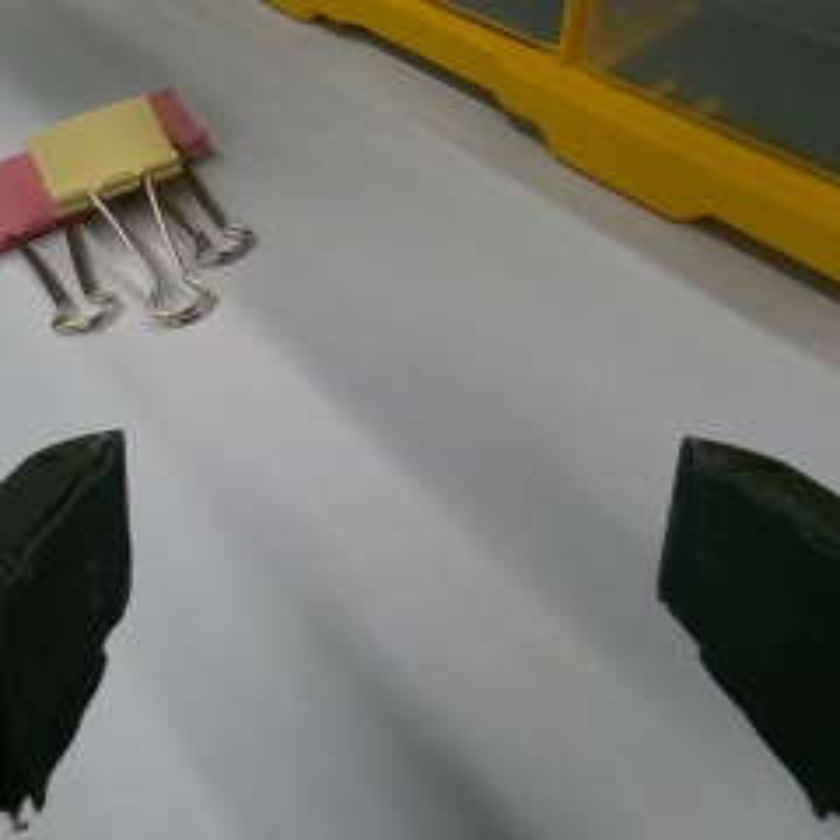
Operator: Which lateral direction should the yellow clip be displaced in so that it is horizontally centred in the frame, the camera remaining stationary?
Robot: right
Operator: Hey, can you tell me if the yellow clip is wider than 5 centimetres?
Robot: no
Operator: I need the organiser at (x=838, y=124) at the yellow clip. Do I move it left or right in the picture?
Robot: left
